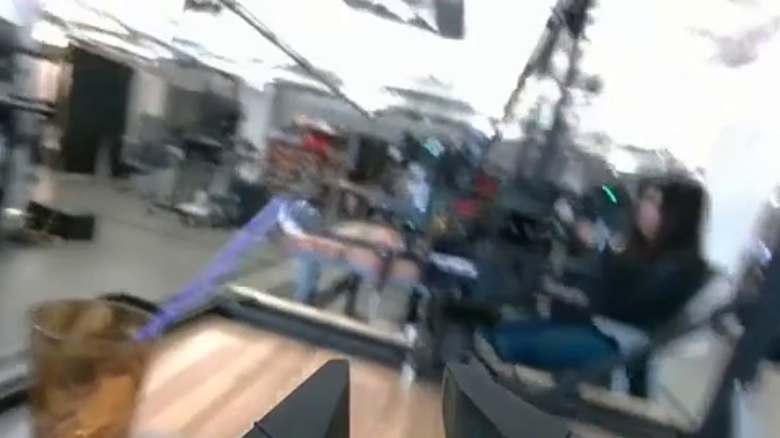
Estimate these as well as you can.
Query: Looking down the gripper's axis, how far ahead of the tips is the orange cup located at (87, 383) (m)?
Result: 0.223
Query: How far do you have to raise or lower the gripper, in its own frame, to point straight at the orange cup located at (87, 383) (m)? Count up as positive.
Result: -0.124
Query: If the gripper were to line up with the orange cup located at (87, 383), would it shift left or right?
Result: left
